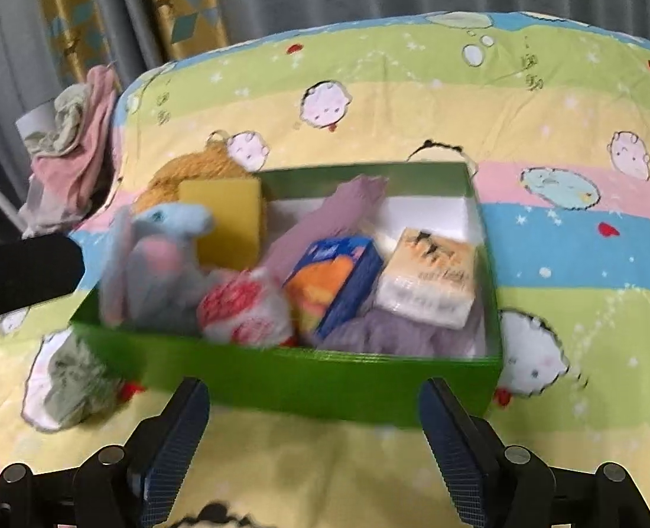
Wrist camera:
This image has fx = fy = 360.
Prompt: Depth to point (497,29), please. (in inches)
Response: 16.6

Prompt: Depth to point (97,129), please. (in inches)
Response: 21.5

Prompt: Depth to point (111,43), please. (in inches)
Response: 30.4

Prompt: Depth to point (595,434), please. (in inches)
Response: 6.0

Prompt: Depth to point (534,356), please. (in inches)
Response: 8.2

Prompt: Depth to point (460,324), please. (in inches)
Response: 7.3

